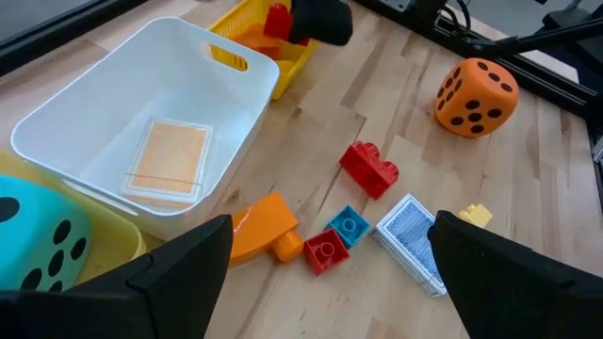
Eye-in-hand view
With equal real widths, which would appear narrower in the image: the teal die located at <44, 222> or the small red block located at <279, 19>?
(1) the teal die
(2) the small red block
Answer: 2
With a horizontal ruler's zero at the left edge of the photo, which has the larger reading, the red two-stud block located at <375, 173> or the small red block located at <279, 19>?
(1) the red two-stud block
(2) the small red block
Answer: 1
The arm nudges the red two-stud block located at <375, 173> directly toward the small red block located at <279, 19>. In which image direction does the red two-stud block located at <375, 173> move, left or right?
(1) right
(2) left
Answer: 2
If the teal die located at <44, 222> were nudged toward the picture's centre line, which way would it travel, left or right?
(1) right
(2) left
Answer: 1
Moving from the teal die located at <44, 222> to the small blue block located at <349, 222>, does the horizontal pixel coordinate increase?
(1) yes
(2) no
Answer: 1
